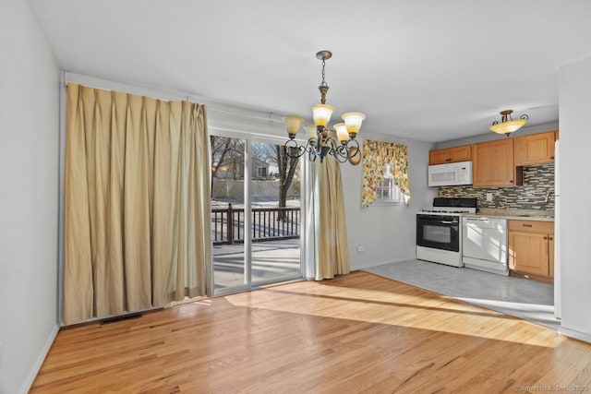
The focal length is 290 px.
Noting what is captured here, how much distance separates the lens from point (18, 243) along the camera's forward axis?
5.36ft

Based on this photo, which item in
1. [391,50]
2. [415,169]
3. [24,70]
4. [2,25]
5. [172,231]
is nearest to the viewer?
[2,25]

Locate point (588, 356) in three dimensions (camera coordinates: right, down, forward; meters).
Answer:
(2.22, 1.21, 2.16)

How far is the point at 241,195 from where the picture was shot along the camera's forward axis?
12.4ft

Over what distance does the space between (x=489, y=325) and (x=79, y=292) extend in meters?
3.81

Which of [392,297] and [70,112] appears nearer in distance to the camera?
[70,112]

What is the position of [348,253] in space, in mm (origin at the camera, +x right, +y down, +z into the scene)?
(848, 900, 4555)

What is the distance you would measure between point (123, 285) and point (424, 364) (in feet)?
8.97

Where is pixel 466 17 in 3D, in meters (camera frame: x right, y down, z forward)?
(1.14, -1.19, 1.89)

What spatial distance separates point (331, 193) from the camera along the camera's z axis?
4223 millimetres

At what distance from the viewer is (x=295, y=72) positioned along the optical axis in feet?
8.81

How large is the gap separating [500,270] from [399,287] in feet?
6.39

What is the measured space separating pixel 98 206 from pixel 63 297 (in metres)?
0.87

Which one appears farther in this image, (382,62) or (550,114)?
(550,114)

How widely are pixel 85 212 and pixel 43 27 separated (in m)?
1.48

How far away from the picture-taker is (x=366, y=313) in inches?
117

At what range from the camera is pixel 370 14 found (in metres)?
1.85

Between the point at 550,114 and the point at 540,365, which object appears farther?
the point at 550,114

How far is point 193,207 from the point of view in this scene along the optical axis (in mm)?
3174

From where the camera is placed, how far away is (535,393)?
5.73 ft

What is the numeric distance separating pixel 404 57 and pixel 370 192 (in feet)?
8.86

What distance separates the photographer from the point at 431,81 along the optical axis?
2.91 metres

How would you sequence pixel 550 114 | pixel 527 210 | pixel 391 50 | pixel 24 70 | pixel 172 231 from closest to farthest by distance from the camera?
pixel 24 70
pixel 391 50
pixel 172 231
pixel 550 114
pixel 527 210
